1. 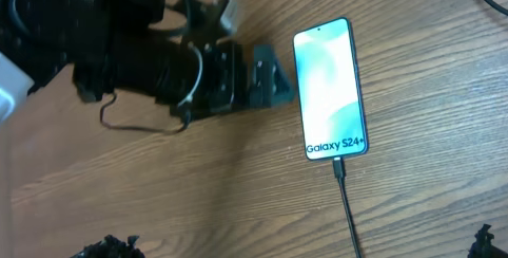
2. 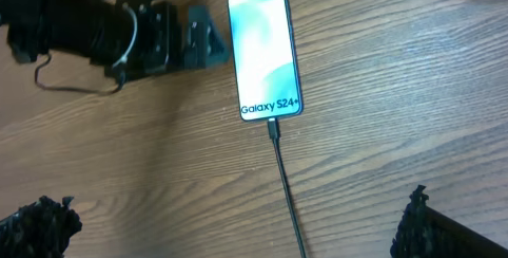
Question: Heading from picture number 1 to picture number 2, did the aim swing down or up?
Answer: Down.

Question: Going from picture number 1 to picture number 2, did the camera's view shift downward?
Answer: Yes.

